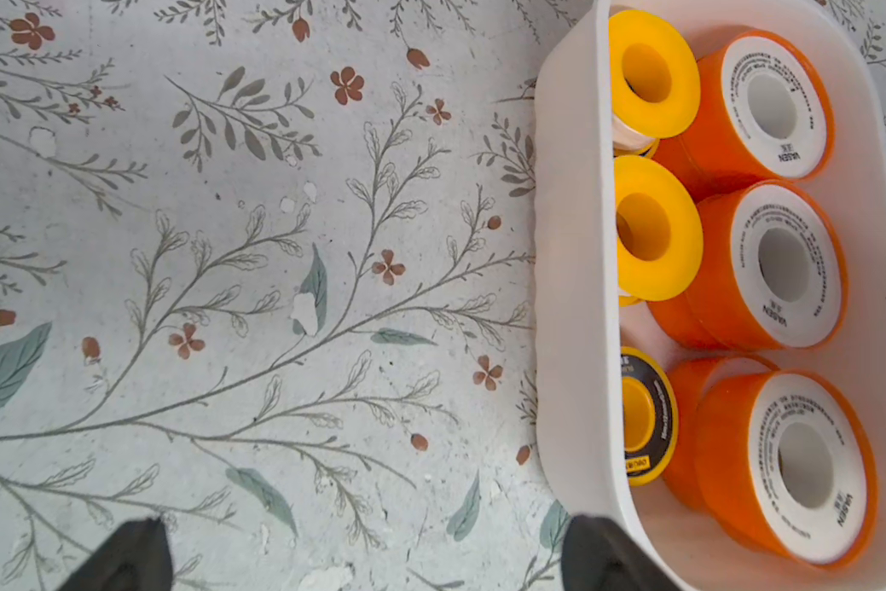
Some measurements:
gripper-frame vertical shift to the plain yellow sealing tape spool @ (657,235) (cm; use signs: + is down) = 3.0
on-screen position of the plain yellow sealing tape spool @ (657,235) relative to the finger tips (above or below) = above
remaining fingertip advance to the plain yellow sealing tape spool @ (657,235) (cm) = 16.1
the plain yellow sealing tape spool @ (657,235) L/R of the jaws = right
